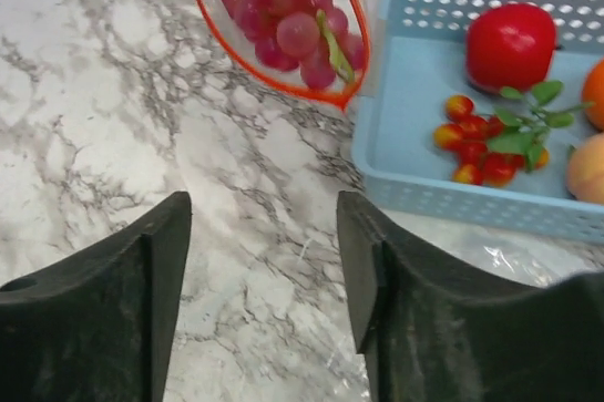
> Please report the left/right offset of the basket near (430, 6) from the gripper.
Right by 15.2 cm.
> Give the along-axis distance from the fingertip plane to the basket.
About 28.5 cm.
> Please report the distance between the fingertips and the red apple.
About 30.2 cm.
